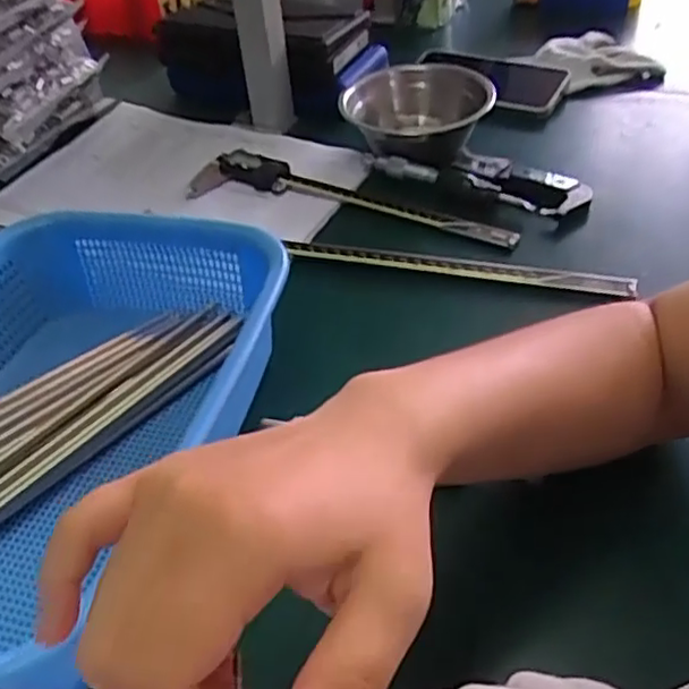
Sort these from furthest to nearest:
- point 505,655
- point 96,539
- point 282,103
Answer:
1. point 282,103
2. point 505,655
3. point 96,539

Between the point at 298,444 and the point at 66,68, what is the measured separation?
23.41 inches

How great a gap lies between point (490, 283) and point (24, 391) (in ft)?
0.972

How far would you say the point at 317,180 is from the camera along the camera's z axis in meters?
0.602

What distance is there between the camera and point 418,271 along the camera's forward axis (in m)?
0.499

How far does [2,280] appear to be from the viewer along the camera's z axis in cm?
45.9

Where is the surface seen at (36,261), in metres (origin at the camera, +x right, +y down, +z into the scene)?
(-0.201, -0.054, 0.471)

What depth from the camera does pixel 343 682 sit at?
174 mm

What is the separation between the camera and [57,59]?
0.668 m

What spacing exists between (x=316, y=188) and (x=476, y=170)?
129 mm

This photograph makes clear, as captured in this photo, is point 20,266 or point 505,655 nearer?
point 505,655

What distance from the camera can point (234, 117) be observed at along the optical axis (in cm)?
72.2

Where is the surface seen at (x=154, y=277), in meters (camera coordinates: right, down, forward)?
(-0.125, -0.044, 0.475)

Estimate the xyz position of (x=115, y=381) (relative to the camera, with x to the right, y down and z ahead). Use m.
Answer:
(-0.136, 0.022, 0.427)

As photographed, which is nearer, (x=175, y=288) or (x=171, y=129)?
(x=175, y=288)

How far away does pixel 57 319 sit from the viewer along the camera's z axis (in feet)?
1.619

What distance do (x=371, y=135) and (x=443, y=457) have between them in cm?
41.2

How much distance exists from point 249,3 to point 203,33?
125 millimetres

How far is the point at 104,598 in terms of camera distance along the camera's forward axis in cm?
18.0

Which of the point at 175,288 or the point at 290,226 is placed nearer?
the point at 175,288

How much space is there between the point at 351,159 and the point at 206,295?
0.216 metres

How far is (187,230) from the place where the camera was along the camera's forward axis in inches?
17.48

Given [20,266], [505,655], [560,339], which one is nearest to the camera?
[560,339]
